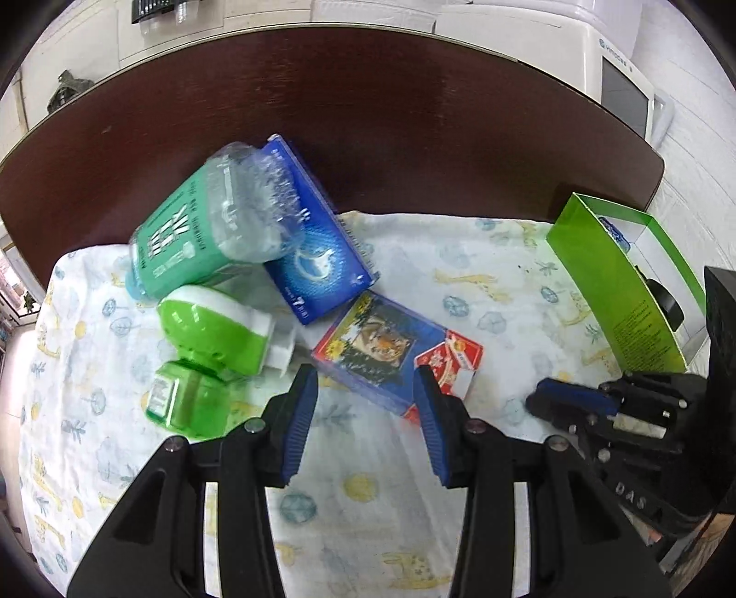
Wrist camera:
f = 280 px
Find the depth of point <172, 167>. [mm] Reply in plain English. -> Along the camera's viewing axis, point <172, 167> is 143 mm out.
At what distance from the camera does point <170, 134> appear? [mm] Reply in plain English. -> Point <170, 134> lies at roughly 125 mm from the camera.
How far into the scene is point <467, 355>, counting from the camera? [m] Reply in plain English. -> Point <467, 355> sits 0.156 m from the camera.
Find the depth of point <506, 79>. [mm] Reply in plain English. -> Along the camera's viewing axis, point <506, 79> is 131 mm out.
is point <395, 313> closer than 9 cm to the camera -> No
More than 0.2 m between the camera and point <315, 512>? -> No
